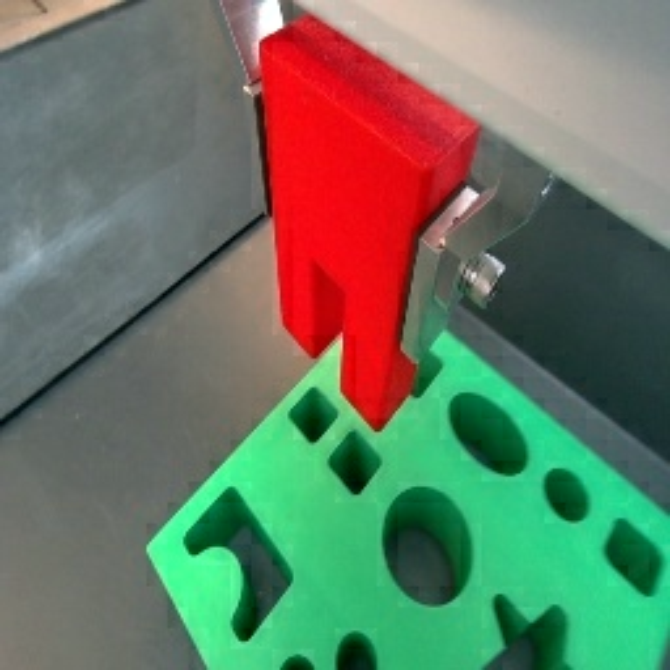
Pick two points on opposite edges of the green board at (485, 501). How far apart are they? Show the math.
Real size ≈ 28.2 cm
Edges: (189, 501), (647, 501)
Size in the image = 647 − 189 = 458 px
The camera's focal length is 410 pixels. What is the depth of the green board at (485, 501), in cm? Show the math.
Depth = focal length × real size ÷ size in the image = 410 × 28.2 ÷ 458 = 25.2 cm
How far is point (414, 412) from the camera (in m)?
0.28
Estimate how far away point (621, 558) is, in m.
0.25
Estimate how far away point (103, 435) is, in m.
0.34
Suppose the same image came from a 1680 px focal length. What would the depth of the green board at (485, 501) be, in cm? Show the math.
Depth = focal length × real size ÷ size in the image = 1680 × 28.2 ÷ 458 = 103.4 cm
